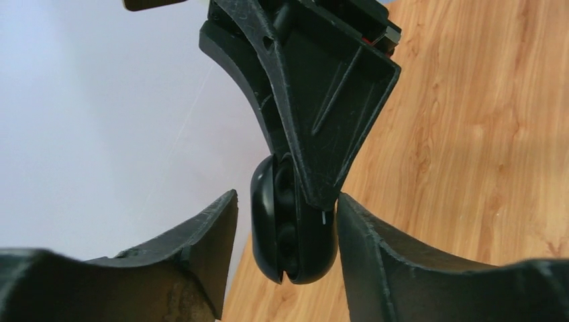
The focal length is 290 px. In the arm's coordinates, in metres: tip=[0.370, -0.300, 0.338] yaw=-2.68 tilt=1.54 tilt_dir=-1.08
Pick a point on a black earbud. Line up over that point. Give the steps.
Black earbud: pixel (295, 239)
Where the gripper would land: (287, 197)
Error right in the image ≈ 0.000 m
Error up in the image ≈ -0.020 m
Image right, in the arm's axes = (cos(yaw), sin(yaw)) = (cos(-2.68), sin(-2.68)) = (-0.895, -0.445)
Image up, in the arm's axes = (-sin(yaw), cos(yaw)) = (0.445, -0.895)
Move = error right × image right + error up × image up = 0.000 × (-0.895, -0.445) + (-0.020) × (0.445, -0.895) = (-0.009, 0.018) m
Target = tip + move = (0.370, -0.300) + (-0.009, 0.018) = (0.361, -0.282) m
Length of the move = √((-0.009)² + 0.018²) = 0.02012 m
Lined up to begin with (within 0.02 m)? 0.02012 ≥ 0.02, so no
